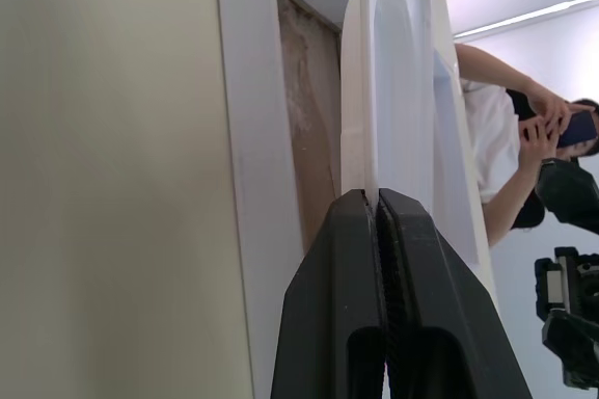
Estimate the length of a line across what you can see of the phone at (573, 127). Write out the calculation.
Physical span ≈ 6.0 cm
Endpoints: (571, 117), (578, 142)
Span in pixels = √((578 − 571)² + (142 − 117)²) = 26 px
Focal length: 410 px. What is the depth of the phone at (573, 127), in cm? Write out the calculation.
Distance = focal length × physical span ÷ span in pixels = 410 × 6.0 ÷ 26 = 94.6 cm
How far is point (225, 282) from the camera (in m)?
0.140
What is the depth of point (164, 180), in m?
0.125
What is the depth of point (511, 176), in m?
0.996
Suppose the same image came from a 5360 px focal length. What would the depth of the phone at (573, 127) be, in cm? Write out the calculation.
Distance = focal length × physical span ÷ span in pixels = 5360 × 6.0 ÷ 26 = 1236.9 cm
